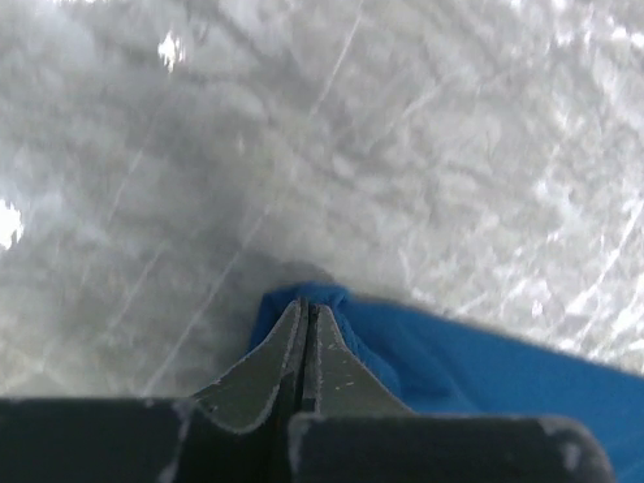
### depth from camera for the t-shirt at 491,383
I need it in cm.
The depth is 23.5 centimeters.

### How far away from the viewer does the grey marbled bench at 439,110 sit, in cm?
Its depth is about 18.3 centimeters.

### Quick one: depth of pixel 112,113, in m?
It's 0.145 meters away.

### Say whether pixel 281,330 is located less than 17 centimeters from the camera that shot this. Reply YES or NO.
YES.

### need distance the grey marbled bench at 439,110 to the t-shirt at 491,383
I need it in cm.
13.0 centimeters

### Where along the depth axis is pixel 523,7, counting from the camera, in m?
0.182 meters from the camera.

